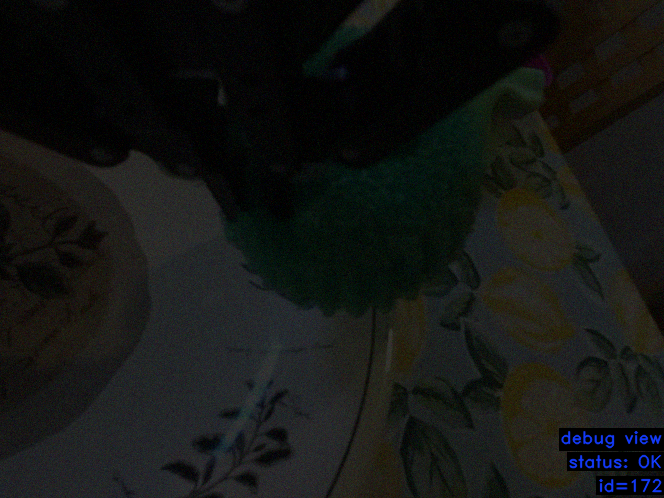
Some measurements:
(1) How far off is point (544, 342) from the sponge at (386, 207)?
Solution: 25.6 cm
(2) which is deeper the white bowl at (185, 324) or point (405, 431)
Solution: point (405, 431)
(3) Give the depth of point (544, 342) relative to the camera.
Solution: 35.1 cm
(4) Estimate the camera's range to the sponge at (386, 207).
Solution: 14.7 cm
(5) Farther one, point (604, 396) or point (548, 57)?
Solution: point (548, 57)
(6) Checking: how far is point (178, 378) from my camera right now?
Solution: 22.0 cm
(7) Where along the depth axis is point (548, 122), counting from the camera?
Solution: 78.3 cm
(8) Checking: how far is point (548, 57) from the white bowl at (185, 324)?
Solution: 74.9 cm
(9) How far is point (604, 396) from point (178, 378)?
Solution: 29.8 cm
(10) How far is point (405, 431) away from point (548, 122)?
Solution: 66.1 cm
